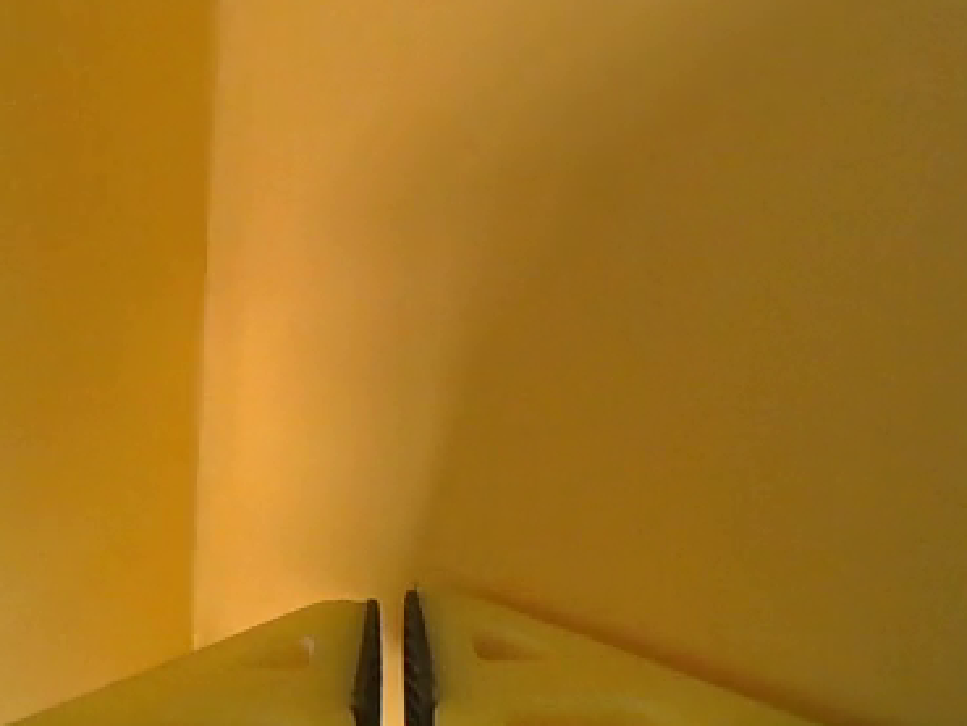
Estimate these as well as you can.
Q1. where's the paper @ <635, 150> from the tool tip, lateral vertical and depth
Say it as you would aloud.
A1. two centimetres to the right, five centimetres up, zero centimetres forward

